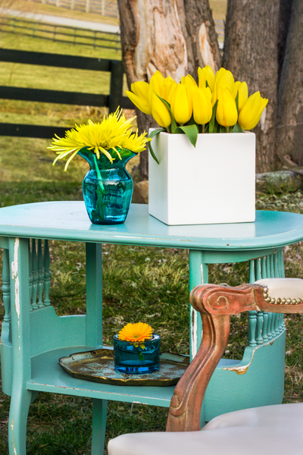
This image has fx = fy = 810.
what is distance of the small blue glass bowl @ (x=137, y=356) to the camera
161.8 cm

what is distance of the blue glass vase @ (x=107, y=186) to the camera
150.5 cm

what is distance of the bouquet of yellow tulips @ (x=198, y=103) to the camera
147.6 cm

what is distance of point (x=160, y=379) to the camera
154.9 cm

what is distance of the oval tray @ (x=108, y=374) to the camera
158.4 cm

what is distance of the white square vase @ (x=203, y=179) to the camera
150.5 cm

